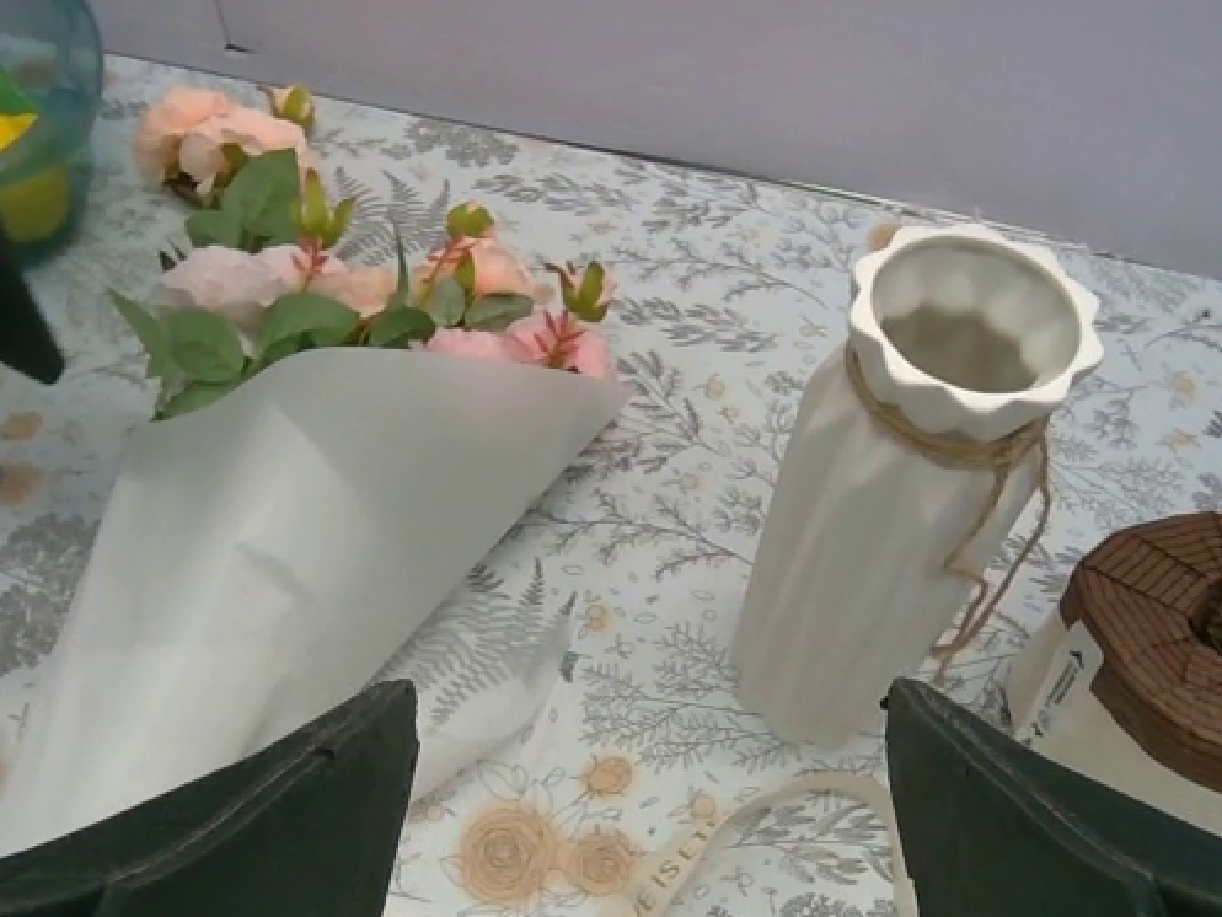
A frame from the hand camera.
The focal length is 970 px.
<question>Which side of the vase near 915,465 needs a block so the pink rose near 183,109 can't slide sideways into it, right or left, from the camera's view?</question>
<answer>left</answer>
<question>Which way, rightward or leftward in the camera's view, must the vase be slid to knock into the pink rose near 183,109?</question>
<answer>leftward</answer>
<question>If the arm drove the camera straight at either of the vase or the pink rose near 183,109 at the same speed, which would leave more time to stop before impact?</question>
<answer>the pink rose</answer>
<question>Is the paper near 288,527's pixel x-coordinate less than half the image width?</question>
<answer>yes</answer>
